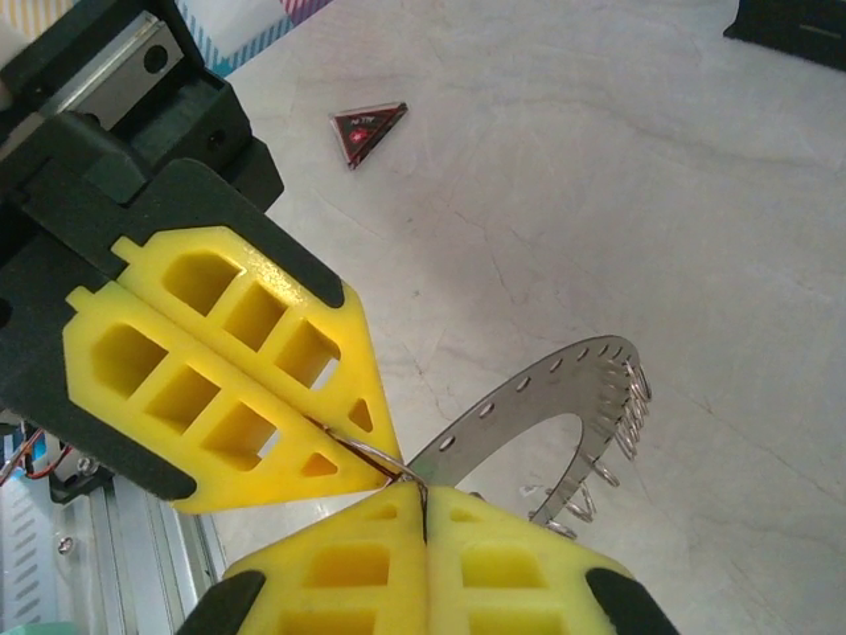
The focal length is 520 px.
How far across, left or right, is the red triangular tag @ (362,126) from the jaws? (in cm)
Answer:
Left by 4.6 cm
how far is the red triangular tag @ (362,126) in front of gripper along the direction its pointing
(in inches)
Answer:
14.6 in
